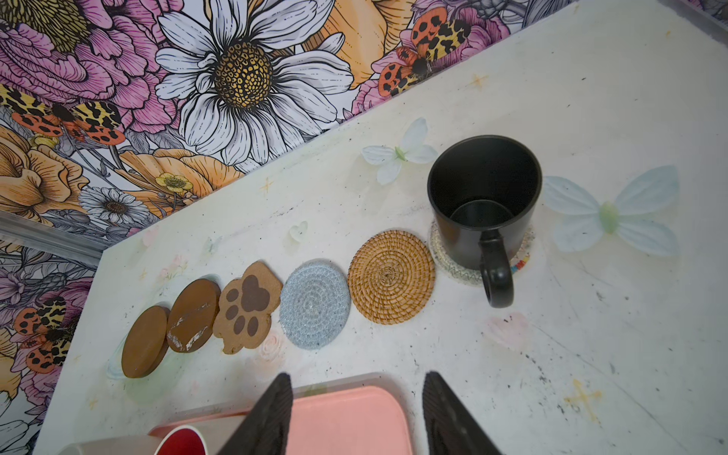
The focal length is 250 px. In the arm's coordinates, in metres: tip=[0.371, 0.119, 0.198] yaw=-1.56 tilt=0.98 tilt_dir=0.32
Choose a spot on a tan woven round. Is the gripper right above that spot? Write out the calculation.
Tan woven round: pixel (391, 276)
Spot straight below the gripper: (435, 377)
Gap right in the picture ≈ -0.036 m
Gap up in the picture ≈ 0.100 m
Picture right, in the arm's axes = (cos(yaw), sin(yaw)) = (cos(-1.56), sin(-1.56)) = (0.011, -1.000)
Picture up, in the arm's axes = (-sin(yaw), cos(yaw)) = (1.000, 0.011)
Move = gap right · picture right + gap up · picture up = -0.036 · (0.011, -1.000) + 0.100 · (1.000, 0.011) = (0.100, 0.037) m
New position = tip + move = (0.371, 0.119) + (0.100, 0.037) = (0.471, 0.156) m
Length of the move = √(0.100² + 0.037²) = 0.107 m
Lined up (within 0.02 m)? 0.107 ≥ 0.02, so no
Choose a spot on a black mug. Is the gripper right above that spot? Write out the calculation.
Black mug: pixel (484, 205)
Spot straight below the gripper: (435, 377)
Gap right in the picture ≈ 0.078 m
Gap up in the picture ≈ 0.154 m
Picture right, in the arm's axes = (cos(yaw), sin(yaw)) = (cos(-1.56), sin(-1.56)) = (0.011, -1.000)
Picture up, in the arm's axes = (-sin(yaw), cos(yaw)) = (1.000, 0.011)
Move = gap right · picture right + gap up · picture up = 0.078 · (0.011, -1.000) + 0.154 · (1.000, 0.011) = (0.155, -0.076) m
New position = tip + move = (0.371, 0.119) + (0.155, -0.076) = (0.526, 0.043) m
Length of the move = √(0.155² + (-0.076)²) = 0.173 m
Lined up (within 0.02 m)? 0.173 ≥ 0.02, so no
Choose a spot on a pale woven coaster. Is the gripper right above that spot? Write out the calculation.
Pale woven coaster: pixel (444, 264)
Spot straight below the gripper: (435, 377)
Gap right in the picture ≈ 0.026 m
Gap up in the picture ≈ 0.105 m
Picture right, in the arm's axes = (cos(yaw), sin(yaw)) = (cos(-1.56), sin(-1.56)) = (0.011, -1.000)
Picture up, in the arm's axes = (-sin(yaw), cos(yaw)) = (1.000, 0.011)
Move = gap right · picture right + gap up · picture up = 0.026 · (0.011, -1.000) + 0.105 · (1.000, 0.011) = (0.105, -0.025) m
New position = tip + move = (0.371, 0.119) + (0.105, -0.025) = (0.476, 0.094) m
Length of the move = √(0.105² + (-0.025)²) = 0.108 m
Lined up (within 0.02 m)? 0.108 ≥ 0.02, so no
